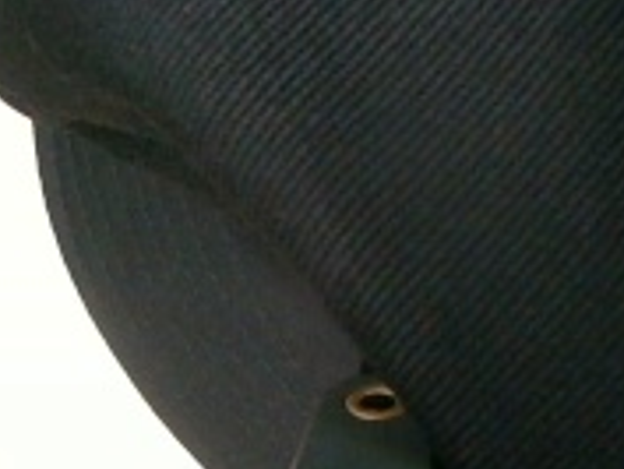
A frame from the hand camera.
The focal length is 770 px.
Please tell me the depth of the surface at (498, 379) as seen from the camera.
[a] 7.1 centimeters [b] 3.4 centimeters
a
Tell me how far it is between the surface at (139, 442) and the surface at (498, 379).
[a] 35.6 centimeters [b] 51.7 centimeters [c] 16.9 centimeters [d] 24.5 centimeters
a
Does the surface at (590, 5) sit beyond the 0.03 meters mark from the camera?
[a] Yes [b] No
a
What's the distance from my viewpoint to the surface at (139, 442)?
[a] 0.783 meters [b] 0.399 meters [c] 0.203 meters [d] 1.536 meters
b
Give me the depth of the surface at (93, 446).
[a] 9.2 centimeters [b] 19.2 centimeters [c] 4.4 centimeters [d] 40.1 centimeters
d
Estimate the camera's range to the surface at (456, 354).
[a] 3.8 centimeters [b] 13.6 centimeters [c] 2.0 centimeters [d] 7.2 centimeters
d
